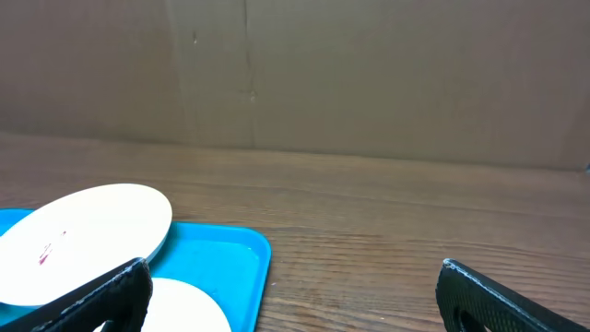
Report the distance the white plate at 101,227 lies ahead of the fingertips along the gripper's heading.
Answer: 239 mm
Left of the end effector or right of it, where's the tray at 212,256?
Answer: left
Estimate the left/right move needed to align the gripper with the white plate at 101,227.
Answer: left: 245 mm
